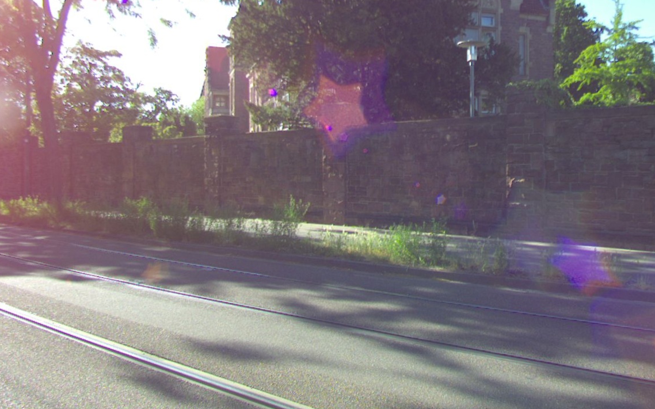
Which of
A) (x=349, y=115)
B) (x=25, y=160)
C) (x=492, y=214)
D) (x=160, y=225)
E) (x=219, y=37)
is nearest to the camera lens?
(x=492, y=214)

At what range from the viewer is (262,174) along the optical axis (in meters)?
15.5

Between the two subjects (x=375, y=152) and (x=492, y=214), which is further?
(x=375, y=152)

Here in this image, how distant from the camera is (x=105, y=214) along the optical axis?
14770 millimetres

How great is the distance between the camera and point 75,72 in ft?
144

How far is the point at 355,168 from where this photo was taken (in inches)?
516

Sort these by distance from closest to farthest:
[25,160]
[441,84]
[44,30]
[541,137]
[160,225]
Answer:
[541,137] < [160,225] < [44,30] < [441,84] < [25,160]

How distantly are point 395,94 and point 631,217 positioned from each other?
10.7 meters

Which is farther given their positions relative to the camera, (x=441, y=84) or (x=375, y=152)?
(x=441, y=84)

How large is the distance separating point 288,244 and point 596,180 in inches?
212

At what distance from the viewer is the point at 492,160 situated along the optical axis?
10675mm

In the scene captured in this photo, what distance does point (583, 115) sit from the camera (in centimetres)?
938

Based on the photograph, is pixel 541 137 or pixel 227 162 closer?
pixel 541 137

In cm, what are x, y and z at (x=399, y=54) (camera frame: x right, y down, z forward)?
(217, -435, 1675)

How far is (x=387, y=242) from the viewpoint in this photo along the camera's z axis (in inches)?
424

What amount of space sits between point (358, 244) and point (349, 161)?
13.1 ft

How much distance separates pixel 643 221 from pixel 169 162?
548 inches

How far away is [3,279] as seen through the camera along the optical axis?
8874 millimetres

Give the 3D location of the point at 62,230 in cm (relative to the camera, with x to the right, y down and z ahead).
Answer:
(-650, 58, 1505)

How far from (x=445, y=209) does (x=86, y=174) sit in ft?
51.6

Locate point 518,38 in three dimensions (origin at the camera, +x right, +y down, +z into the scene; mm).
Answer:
(10920, -9195, 31377)

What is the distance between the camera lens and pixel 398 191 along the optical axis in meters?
12.3

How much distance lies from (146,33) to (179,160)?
5222 mm
